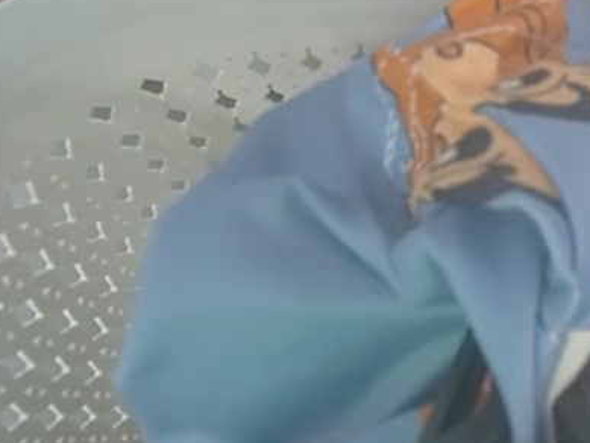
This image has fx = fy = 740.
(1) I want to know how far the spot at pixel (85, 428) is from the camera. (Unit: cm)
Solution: Close to 20.1 centimetres.
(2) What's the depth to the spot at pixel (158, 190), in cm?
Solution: That's 22.1 centimetres.
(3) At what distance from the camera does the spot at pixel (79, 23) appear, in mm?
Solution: Looks like 177 millimetres.
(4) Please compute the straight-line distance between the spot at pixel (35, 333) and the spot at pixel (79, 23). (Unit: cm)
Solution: Best guess: 6.8 centimetres.
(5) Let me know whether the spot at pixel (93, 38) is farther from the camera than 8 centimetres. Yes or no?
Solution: Yes.
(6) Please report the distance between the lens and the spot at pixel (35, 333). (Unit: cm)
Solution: The camera is 19.1 centimetres from the spot at pixel (35, 333).
